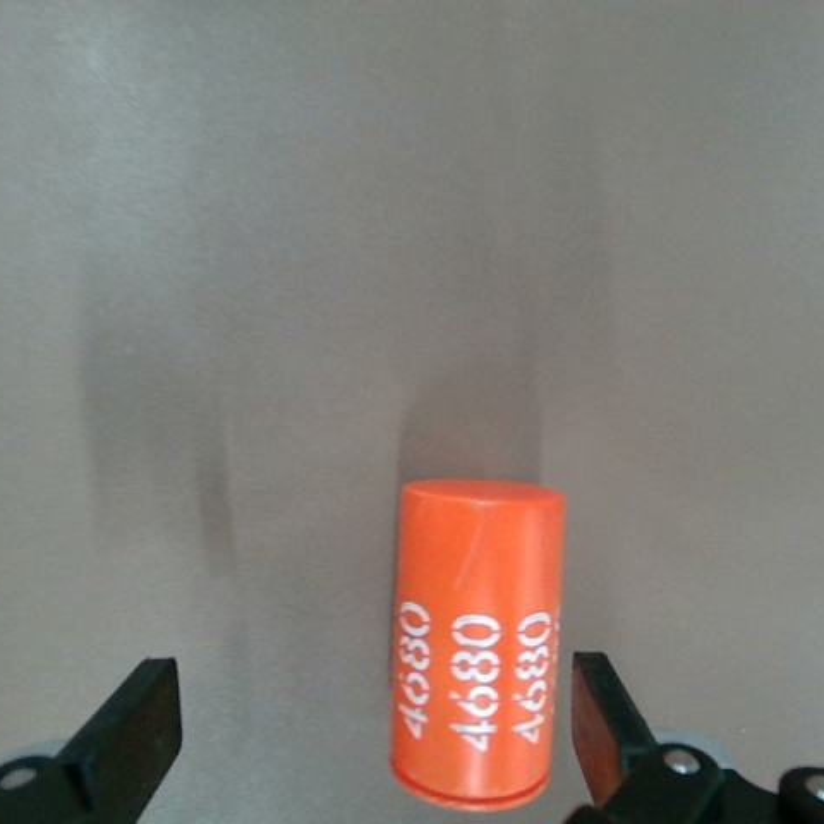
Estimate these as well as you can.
How far does the orange cylinder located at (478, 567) sit to either side of the jaws?
right by 2.5 cm

How far ahead of the fingertips is the orange cylinder, measured along the gripper's pointing direction?
about 0.9 cm

Which one, up or down in the camera frame, makes the tool point straight at the orange cylinder?
up

